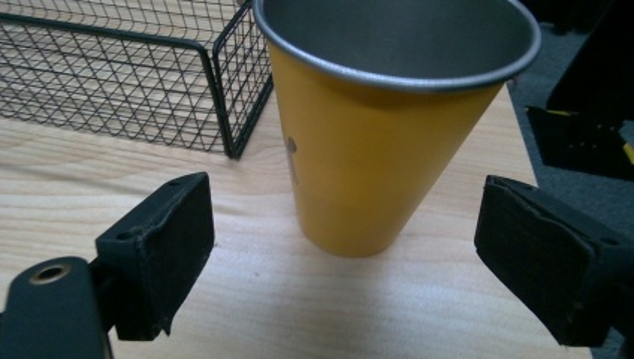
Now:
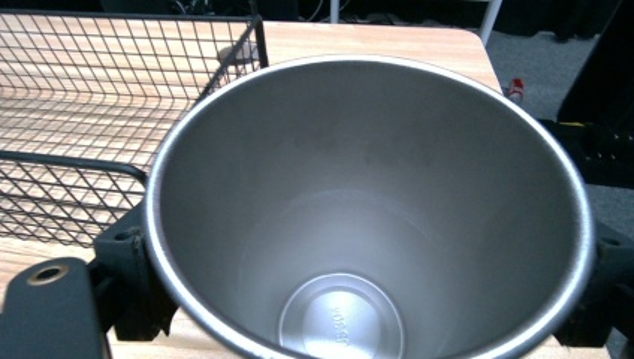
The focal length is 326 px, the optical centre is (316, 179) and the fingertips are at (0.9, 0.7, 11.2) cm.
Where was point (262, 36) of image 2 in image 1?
out of view
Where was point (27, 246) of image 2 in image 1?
[77, 135]
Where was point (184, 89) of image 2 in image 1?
[209, 20]
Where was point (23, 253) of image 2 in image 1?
[74, 141]
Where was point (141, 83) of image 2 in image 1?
[170, 12]
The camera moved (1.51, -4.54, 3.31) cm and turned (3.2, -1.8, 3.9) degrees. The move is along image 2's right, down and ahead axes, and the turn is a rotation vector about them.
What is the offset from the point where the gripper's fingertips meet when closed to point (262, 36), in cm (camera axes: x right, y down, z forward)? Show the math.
In image 1: out of view, so can't triangulate
Estimated depth ≈ 22.2 cm
Right of the camera = (x − centre x) × depth ÷ focal length = (262 − 316) × 22.2 ÷ 326 = -3.7 cm
Down from the camera = (y − centre y) × depth ÷ focal length = (36 − 179) × 22.2 ÷ 326 = -9.7 cm
Offset = (right, down, depth) − fingertips = (-3.7, -9.7, 22.2) − (0.9, 0.7, 11.2) = (-4.6, -10.4, 11.0) cm
Is that point where the fingertips would close? no
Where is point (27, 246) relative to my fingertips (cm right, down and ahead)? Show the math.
In image 1: (77, 135)
Lens distortion: small
Without the rotation = (77, 135) rotated by (-3.2, 1.8, -3.9) degrees = (92, 170)
Parallax in y = 170 − 246 = -76 px
Pixels from centre = 170 − 179 = -9 px
Depth = (focal length × move down − pixels from centre × move ahead) ÷ parallax = (326 × (-4.54) − (-9) × 3.31) ÷ (-76) = (-1480.04 − (-29.79)) ÷ (-76) = -1450.25 ÷ (-76) = 19.1 cm
Right of the camera ≈ -17.1 cm
Down from the camera ≈ 4.0 cm
Offset = (right, down, depth) − fingertips = (-17.1, 4.0, 19.1) − (0.9, 0.7, 11.2) = (-18.0, 3.3, 7.9) cm
Is that point where the fingertips would close? no
